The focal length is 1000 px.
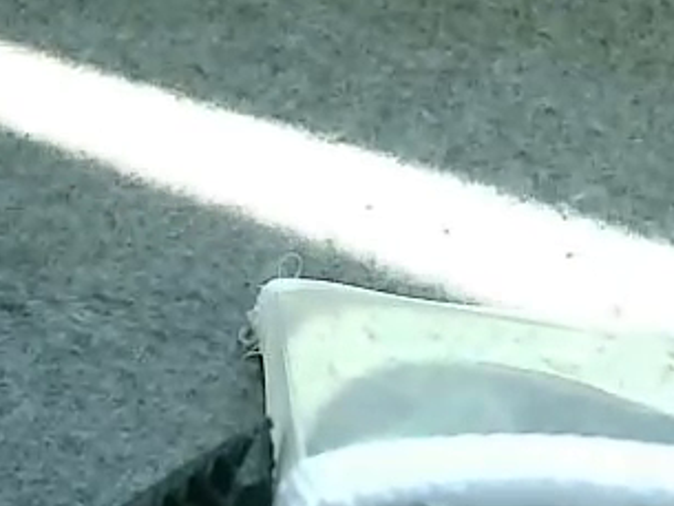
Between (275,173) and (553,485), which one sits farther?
(275,173)

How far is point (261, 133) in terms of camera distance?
0.322 meters

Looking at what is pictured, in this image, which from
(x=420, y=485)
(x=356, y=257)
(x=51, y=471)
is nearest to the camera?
(x=420, y=485)

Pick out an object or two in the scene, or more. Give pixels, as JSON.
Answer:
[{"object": "pouch", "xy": [593, 431]}]

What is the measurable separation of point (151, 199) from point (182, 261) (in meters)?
0.023

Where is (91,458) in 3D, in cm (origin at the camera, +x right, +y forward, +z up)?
(-6.8, 27.3, -5.7)

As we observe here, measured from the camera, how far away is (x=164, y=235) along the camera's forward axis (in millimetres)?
304

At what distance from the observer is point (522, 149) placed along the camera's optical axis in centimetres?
33.3

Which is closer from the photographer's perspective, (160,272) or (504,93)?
(160,272)

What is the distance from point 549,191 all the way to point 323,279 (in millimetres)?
81

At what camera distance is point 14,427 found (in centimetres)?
27.4

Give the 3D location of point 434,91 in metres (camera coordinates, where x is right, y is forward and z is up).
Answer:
(0.032, 0.337, 0.054)

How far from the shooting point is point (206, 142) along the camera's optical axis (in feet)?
1.044

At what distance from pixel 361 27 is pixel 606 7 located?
0.089m

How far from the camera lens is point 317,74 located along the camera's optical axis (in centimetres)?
33.4

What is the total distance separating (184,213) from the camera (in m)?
0.307

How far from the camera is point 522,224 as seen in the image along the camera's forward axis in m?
0.321

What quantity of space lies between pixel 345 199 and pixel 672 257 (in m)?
0.106
